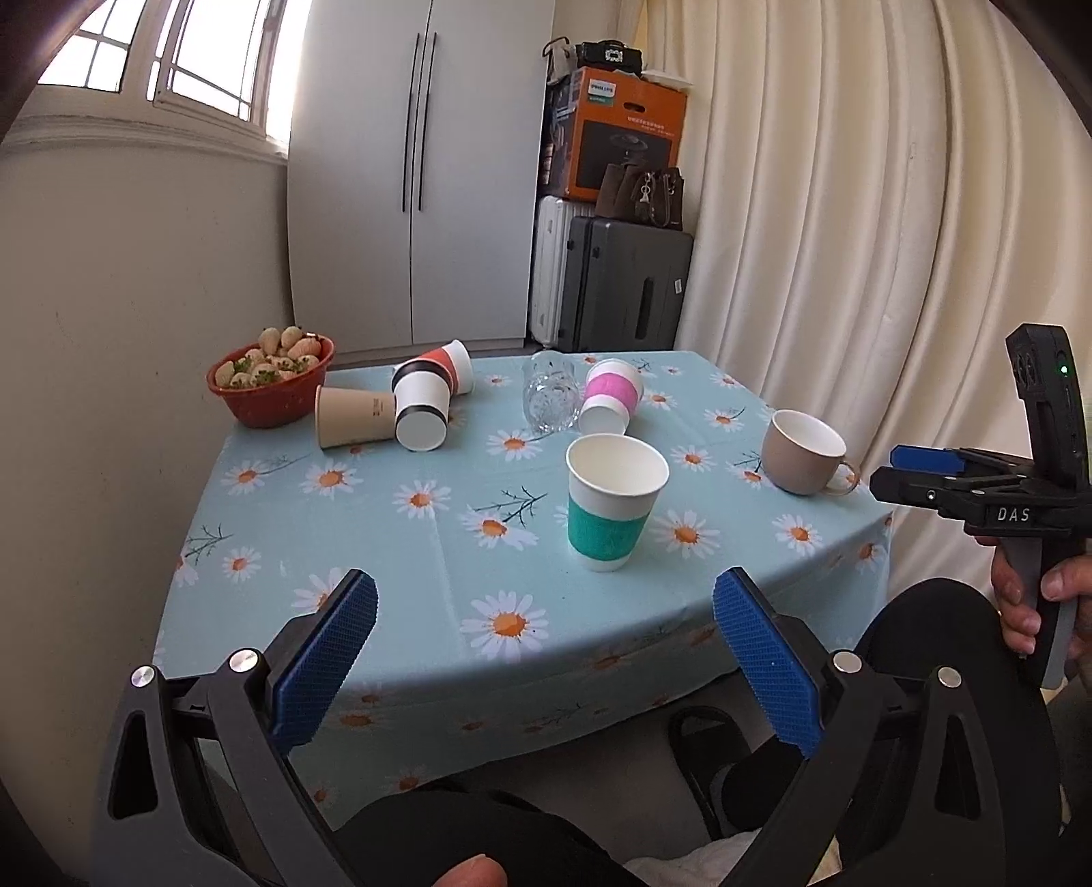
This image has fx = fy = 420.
Prompt: To place the beige mug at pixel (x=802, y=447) at the green-banded paper cup, which direction across the image would it travel, left or right?
Response: left

Prompt: Is the green-banded paper cup narrow enough for the robot's fingers, which open to 34 millimeters? Reply YES or NO.
Response: NO

